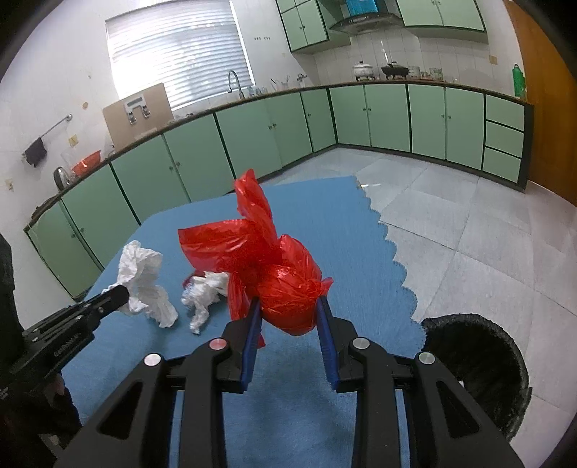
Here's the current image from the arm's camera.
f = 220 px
- Let me check the distance from the knotted red bag seen at (285, 288) to the point at (419, 390). Report lengths in inches. No need to be exact.
= 3
- I want to know how far the point at (136, 98) is from the point at (170, 271). Report lengths in inches. No need to be exact.
= 68
- Depth to the knotted red bag seen at (285, 288), please. Report lengths in inches. No need to be exact.
= 4
- closest to cam between the point at (309, 73) and the point at (126, 159)?
= point at (126, 159)
- Depth estimate for the point at (170, 271), please. Report lengths in inches. No need to be exact.
= 12
- How do the point at (277, 78) and the point at (136, 98) compare, which is closer to the camera?
= point at (136, 98)
- Nearer to camera: the point at (419, 390), or the point at (454, 215)?
= point at (419, 390)
- Length of the straight line joining the point at (309, 73) and the point at (454, 215)? Report lengths in inches. No need to be exact.
= 102
